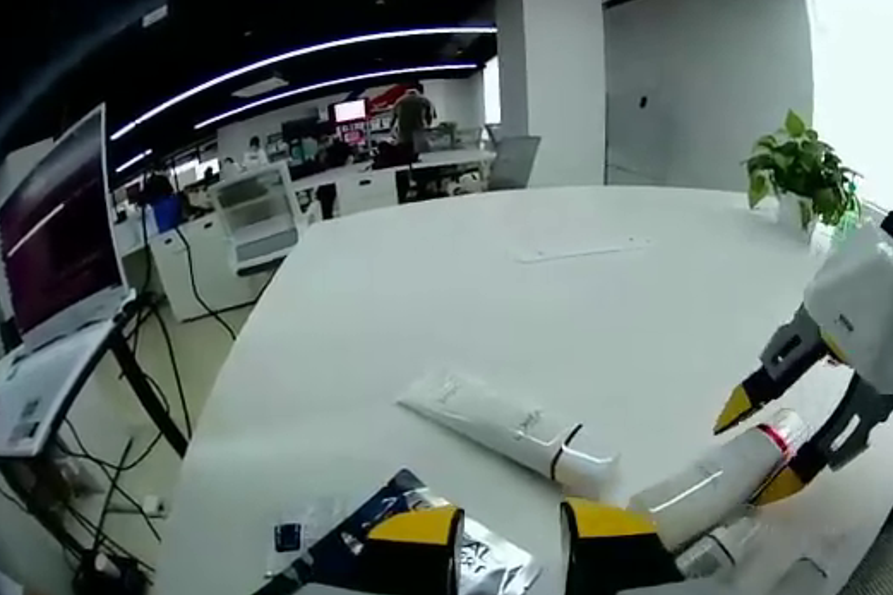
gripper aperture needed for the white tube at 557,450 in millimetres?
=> 40 mm
